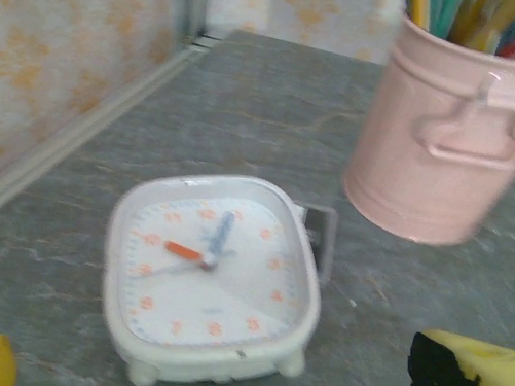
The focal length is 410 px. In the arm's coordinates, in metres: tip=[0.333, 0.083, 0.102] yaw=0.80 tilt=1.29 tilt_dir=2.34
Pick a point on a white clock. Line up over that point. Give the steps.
White clock: at (210, 276)
Going straight down, the gripper lands: below the picture
Offset right in the picture ≈ 0.005 m
Offset up in the picture ≈ 0.065 m
Picture right, in the arm's axes = (cos(yaw), sin(yaw)) = (cos(0.80), sin(0.80)) = (0.697, 0.717)
Picture up, in the arm's axes = (-sin(yaw), cos(yaw)) = (-0.717, 0.697)
Move = offset right × picture right + offset up × picture up = 0.005 × (0.697, 0.717) + 0.065 × (-0.717, 0.697) = (-0.043, 0.049) m
Target = tip + move = (0.333, 0.083) + (-0.043, 0.049) = (0.290, 0.132) m
Length of the move = √((-0.043)² + 0.049²) = 0.065 m
Lined up before moving (within 0.02 m)? 0.065 ≥ 0.02, so no
